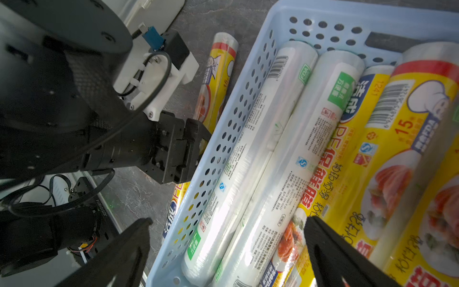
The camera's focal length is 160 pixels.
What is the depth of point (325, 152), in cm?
17.6
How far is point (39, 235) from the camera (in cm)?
24.8
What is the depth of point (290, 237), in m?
0.175
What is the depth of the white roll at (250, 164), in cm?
19.8
